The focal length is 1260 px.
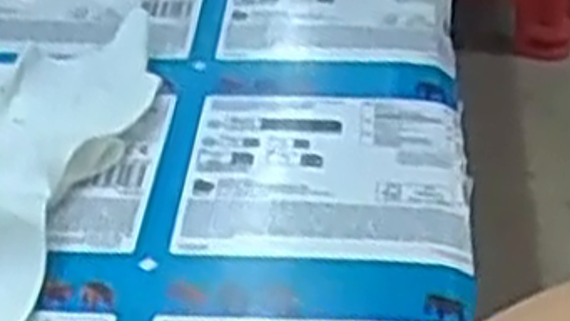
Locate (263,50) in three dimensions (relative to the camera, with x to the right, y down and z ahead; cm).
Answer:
(-1.0, -4.9, 56.6)

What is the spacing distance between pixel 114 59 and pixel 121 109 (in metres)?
0.039

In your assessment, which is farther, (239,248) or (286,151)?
(286,151)

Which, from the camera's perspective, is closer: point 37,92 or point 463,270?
point 463,270

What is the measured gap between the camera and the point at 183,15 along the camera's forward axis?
59.6 cm

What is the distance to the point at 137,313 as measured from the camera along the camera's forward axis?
417 millimetres

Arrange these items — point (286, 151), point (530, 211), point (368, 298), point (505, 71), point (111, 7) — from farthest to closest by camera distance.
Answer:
point (505, 71) > point (530, 211) > point (111, 7) > point (286, 151) > point (368, 298)

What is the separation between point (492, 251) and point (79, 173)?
126.5cm

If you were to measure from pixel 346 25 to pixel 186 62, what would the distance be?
79 mm

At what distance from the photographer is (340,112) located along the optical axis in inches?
20.52

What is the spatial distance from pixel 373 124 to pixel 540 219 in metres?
1.260

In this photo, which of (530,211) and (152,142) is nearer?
(152,142)

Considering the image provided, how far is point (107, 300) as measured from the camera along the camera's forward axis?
42.3 centimetres

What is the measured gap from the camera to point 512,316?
305 millimetres

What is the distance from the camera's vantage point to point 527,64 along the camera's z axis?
7.010 ft

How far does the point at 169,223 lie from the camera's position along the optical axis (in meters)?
0.455

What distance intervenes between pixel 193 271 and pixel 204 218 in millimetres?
31

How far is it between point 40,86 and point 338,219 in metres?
0.150

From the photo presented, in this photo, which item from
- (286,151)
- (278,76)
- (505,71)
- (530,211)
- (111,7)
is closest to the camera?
(286,151)

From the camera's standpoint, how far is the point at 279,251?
1.453ft

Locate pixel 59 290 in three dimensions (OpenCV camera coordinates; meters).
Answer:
(-0.076, 0.043, 0.427)

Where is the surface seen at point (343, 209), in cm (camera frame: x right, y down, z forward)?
(2.1, 1.8, 46.2)

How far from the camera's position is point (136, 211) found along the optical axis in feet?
1.516
